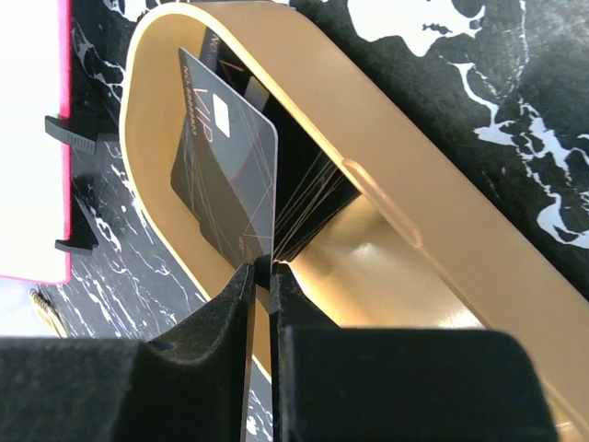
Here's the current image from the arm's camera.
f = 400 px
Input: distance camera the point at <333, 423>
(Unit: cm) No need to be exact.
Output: 3 centimetres.
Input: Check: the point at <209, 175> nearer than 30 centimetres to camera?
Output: Yes.
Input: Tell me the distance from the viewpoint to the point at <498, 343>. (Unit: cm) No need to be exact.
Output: 3 centimetres.
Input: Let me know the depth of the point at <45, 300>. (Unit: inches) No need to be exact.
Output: 29 inches.
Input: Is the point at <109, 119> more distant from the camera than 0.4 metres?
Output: No.
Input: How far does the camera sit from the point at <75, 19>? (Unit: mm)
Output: 235 millimetres.
